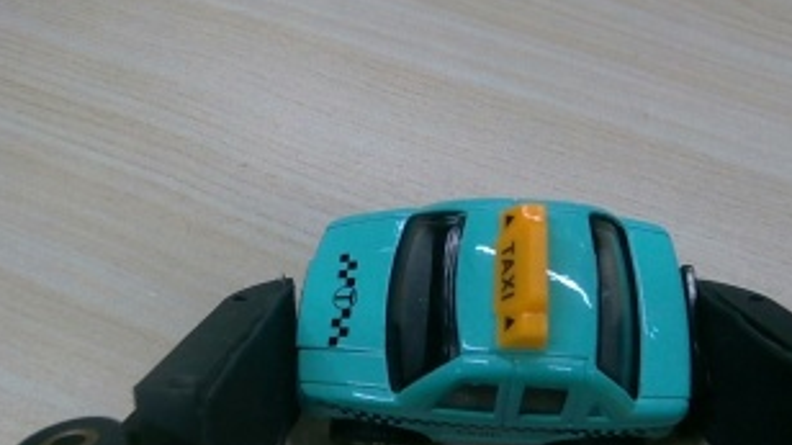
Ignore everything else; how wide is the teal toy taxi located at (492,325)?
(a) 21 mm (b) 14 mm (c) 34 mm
c
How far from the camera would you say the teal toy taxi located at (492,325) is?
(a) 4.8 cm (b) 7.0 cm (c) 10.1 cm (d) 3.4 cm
b
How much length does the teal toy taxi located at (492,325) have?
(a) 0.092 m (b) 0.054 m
b
